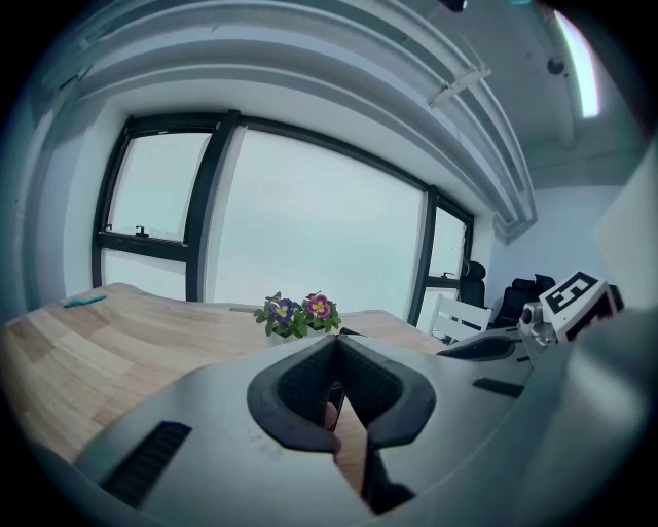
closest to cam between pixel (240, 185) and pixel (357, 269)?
Pixel (240, 185) is in front.

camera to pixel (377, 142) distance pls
84.5 centimetres.

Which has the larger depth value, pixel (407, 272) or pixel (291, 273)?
Probably pixel (407, 272).

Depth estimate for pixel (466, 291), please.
Around 93.8 centimetres.

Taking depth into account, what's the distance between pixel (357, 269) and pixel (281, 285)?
The distance is about 53.3 centimetres.

